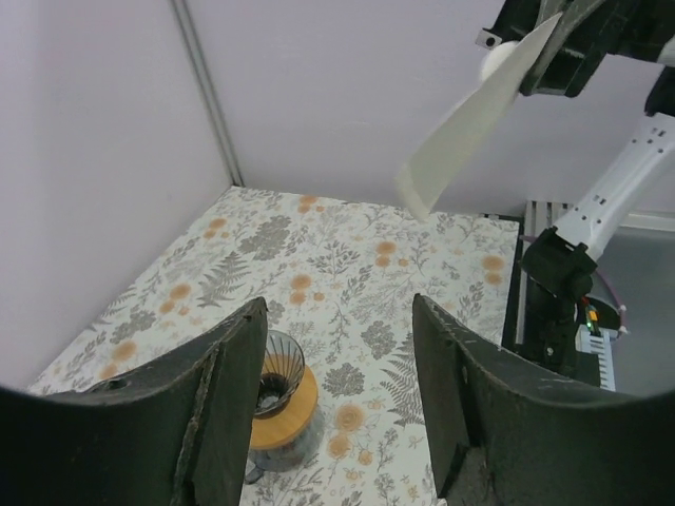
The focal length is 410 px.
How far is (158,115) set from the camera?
33.50 inches

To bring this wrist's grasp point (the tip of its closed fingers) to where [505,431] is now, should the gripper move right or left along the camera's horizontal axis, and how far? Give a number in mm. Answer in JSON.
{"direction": "right", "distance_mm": 27}

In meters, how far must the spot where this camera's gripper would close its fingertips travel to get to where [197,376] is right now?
0.073

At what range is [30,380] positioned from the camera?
0.685m

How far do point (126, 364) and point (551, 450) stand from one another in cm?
75.7

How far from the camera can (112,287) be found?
2.664 feet

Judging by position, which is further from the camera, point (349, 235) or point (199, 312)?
point (349, 235)

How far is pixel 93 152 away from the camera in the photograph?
0.731 m

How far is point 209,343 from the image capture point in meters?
0.100

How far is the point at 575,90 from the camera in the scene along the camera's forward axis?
266 millimetres

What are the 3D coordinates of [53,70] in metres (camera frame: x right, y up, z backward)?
(-0.461, 0.293, -0.649)

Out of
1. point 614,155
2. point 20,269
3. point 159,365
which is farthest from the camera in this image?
point 614,155

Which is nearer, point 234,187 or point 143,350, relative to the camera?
point 143,350

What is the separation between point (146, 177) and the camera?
33.36 inches

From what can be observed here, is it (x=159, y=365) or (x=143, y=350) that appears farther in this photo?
(x=143, y=350)

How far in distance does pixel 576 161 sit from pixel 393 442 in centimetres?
63.0

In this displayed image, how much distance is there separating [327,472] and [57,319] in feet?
1.794

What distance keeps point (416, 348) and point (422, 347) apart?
0.050 ft

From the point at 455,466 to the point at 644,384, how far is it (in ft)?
1.988

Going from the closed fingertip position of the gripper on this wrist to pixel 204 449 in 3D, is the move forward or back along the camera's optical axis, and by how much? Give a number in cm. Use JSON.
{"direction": "back", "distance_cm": 6.4}

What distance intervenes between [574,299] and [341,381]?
0.351m

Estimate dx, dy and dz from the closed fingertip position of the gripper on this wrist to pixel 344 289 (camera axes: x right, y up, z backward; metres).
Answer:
(0.003, -0.044, -0.603)

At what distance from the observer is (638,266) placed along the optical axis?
0.706 metres

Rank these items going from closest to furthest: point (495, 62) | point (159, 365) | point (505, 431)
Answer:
point (505, 431) < point (159, 365) < point (495, 62)

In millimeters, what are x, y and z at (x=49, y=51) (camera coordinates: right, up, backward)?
(-460, 317, -638)

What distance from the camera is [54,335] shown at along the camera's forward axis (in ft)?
2.350

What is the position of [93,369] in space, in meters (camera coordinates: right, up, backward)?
(-0.418, -0.192, -0.683)
